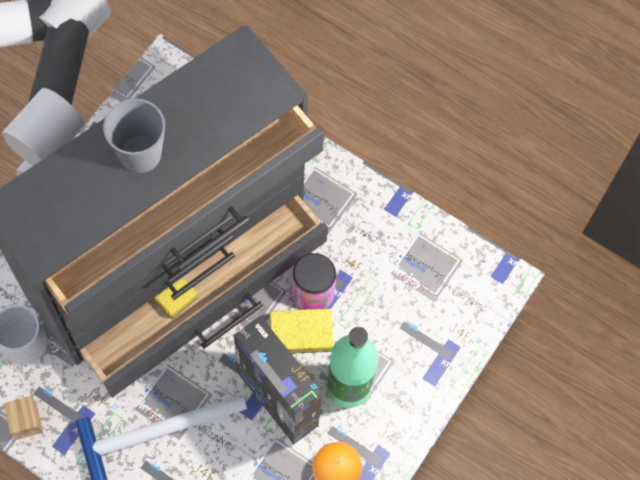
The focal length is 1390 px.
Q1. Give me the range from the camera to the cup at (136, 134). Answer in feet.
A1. 6.7 ft.

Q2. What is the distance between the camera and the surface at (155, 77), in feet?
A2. 8.4 ft.

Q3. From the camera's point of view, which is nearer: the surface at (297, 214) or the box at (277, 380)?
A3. The box at (277, 380).

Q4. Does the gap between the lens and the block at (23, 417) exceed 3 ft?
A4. Yes.

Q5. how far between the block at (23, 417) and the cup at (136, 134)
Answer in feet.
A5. 1.8 ft.

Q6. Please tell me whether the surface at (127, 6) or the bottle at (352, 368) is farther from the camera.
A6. The surface at (127, 6).

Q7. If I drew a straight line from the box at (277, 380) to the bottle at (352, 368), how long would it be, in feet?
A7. 0.4 ft.

